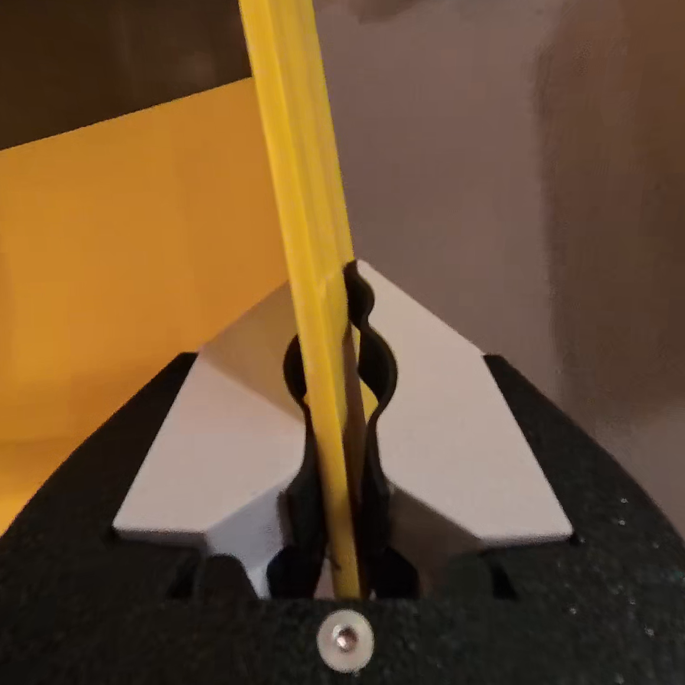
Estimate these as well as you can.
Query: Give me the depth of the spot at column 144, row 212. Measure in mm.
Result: 187
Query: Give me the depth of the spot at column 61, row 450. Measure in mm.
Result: 199
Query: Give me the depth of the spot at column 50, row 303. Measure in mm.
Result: 202
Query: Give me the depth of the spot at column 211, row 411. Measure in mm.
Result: 83
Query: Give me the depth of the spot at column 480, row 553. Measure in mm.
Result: 65
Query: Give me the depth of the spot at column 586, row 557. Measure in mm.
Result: 63
